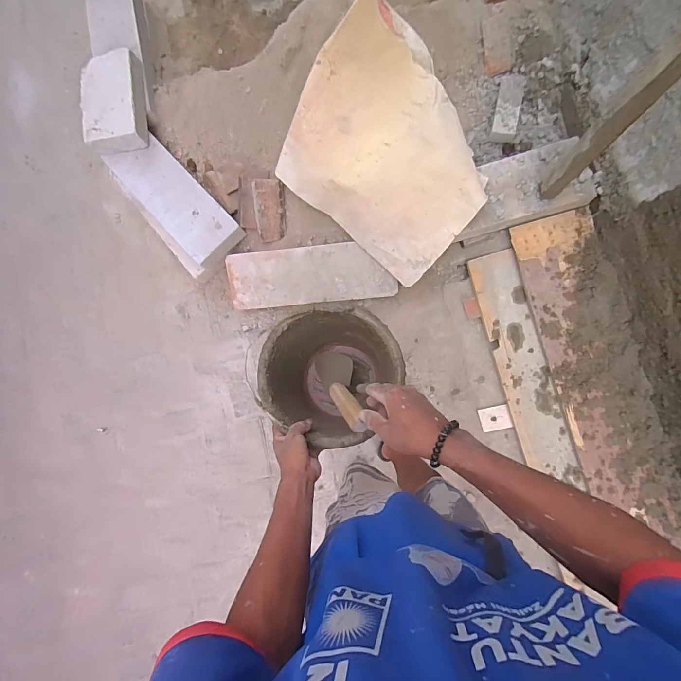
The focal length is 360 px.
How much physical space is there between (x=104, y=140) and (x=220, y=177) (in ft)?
1.280

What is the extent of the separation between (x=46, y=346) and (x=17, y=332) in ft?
0.295

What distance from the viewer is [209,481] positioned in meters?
1.195

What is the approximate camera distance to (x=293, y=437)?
549mm

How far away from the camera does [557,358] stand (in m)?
1.056

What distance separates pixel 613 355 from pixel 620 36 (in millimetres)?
807

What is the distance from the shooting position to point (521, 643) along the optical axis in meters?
0.236

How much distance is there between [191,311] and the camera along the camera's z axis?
127.0cm

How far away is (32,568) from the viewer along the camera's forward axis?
120.2cm

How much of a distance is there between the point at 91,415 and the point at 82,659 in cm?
77.7

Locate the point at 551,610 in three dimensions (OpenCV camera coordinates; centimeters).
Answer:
(16.0, 20.4, 26.9)

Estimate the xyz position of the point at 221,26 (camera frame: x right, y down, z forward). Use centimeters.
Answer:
(-46.3, -122.0, 138.2)

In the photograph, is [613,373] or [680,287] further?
[613,373]

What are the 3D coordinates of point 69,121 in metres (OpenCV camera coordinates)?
(-1.018, -0.823, 1.334)

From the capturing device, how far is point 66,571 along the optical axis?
1.214 metres

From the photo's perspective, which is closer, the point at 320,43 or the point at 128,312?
the point at 320,43

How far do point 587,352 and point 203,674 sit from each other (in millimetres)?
1155

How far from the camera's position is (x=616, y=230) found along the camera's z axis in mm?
998

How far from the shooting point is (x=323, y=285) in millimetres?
1206

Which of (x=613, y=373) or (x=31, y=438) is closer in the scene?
(x=613, y=373)

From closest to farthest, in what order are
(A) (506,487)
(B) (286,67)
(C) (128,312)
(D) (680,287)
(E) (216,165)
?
(A) (506,487)
(D) (680,287)
(B) (286,67)
(E) (216,165)
(C) (128,312)

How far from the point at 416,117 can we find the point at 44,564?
185.5 cm

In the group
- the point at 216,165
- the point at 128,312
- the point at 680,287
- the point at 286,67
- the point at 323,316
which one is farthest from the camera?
the point at 128,312
